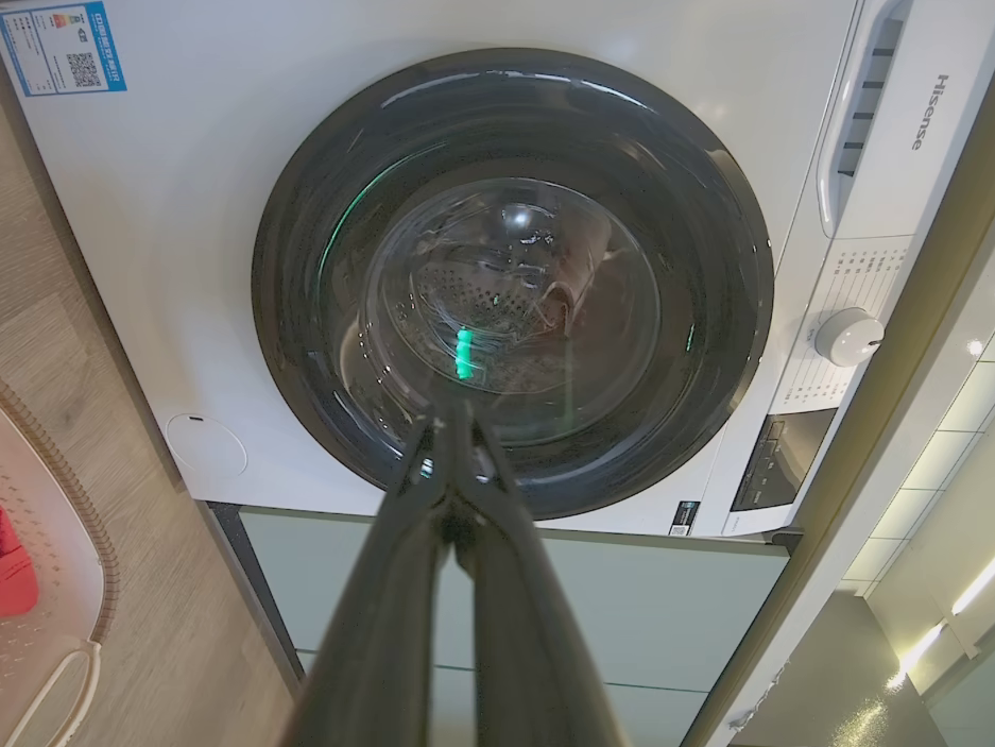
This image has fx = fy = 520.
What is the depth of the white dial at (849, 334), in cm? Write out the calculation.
Real size ~ 5.4 cm
Edges: (830, 360), (867, 312)
Apparent size = sqrt((867 - 830)**2 + (360 - 312)**2) = 61 px
Depth = focal length * real size / apparent size = 520 * 5.4 / 61 = 46.0 cm
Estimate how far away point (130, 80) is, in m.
0.43
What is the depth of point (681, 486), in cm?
60.5
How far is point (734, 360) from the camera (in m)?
0.48
